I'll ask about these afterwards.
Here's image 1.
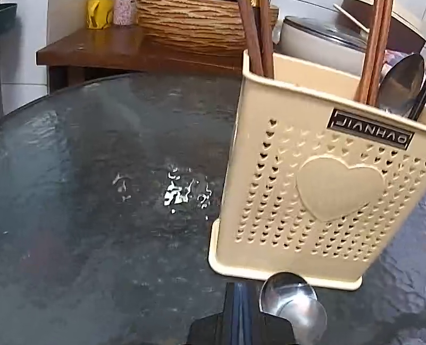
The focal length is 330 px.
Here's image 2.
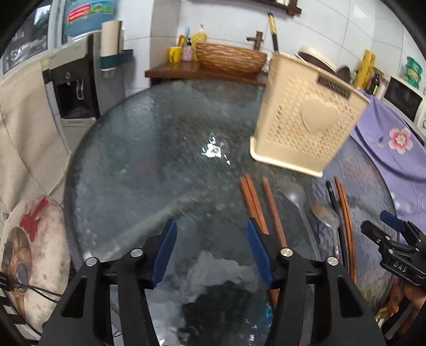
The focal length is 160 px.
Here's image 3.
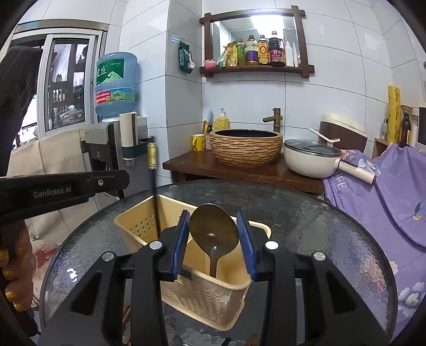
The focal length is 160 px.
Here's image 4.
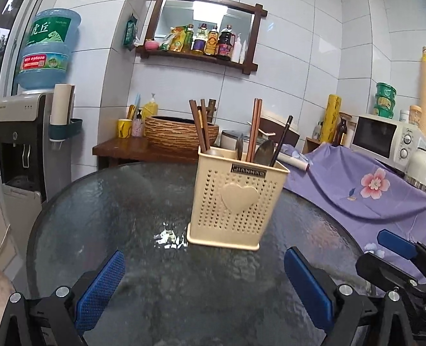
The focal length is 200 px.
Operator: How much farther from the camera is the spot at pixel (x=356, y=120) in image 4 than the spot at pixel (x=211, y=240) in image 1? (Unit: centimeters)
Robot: 74.1
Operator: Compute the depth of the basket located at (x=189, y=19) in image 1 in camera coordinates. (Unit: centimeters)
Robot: 69.0
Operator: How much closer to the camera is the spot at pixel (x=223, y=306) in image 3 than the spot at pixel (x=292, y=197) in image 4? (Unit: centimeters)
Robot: 56.2
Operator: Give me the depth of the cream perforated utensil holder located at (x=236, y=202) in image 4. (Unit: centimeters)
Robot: 30.1
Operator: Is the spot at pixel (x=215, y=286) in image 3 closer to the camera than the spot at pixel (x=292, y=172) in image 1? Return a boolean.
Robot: True
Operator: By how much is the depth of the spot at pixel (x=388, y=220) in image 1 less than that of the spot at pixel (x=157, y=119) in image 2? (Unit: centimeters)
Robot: 8.9
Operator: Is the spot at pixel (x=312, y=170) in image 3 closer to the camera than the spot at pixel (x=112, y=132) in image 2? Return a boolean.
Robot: False
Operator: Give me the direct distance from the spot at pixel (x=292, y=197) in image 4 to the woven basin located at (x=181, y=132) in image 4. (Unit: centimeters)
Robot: 53.3
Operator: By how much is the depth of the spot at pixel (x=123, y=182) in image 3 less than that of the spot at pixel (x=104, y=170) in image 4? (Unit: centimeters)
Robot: 41.3
